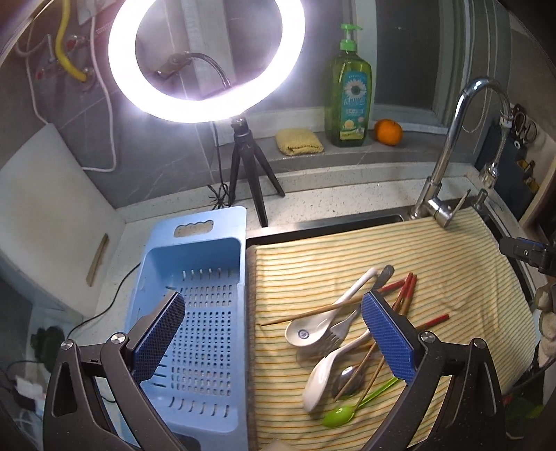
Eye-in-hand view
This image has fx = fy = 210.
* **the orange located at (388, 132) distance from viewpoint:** 41 cm.
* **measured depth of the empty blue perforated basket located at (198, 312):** 31 cm.
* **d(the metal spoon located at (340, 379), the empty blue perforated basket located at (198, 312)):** 23 cm.
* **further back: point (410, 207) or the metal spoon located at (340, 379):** Point (410, 207).
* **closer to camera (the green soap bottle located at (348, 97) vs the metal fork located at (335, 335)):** The metal fork.
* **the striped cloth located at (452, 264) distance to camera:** 28 cm.
